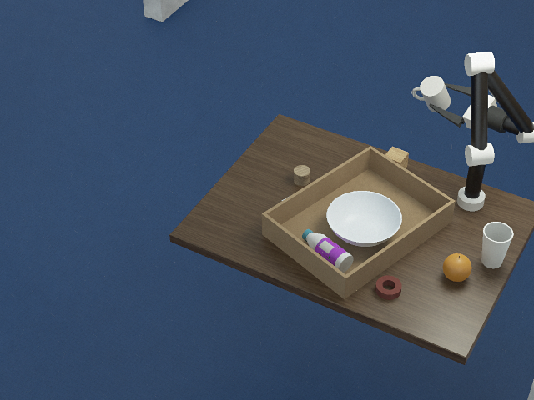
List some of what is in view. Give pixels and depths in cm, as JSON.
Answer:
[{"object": "cup", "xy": [496, 243], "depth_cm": 226.8}, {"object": "cylinder", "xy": [301, 175], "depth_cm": 254.8}]

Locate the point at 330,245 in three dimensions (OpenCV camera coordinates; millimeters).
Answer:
(158, 113, 2328)

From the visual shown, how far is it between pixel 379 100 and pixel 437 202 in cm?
162.5

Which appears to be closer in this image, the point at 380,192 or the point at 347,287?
the point at 347,287

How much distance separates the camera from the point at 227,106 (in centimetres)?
400.2

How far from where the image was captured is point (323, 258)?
2268 mm

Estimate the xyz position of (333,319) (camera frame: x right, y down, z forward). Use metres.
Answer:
(0.222, 0.401, 3.140)

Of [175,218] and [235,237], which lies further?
[175,218]

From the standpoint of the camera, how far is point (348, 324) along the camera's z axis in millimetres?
3124

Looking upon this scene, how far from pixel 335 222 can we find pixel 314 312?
0.799 metres

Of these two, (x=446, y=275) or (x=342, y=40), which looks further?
(x=342, y=40)

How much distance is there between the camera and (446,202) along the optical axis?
2.429 m

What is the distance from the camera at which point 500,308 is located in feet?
10.393

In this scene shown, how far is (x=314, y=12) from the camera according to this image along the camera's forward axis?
4538 mm

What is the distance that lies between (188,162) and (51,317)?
896mm

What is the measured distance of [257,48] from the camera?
4318 mm

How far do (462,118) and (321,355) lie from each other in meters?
0.919

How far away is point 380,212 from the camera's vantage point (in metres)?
2.459
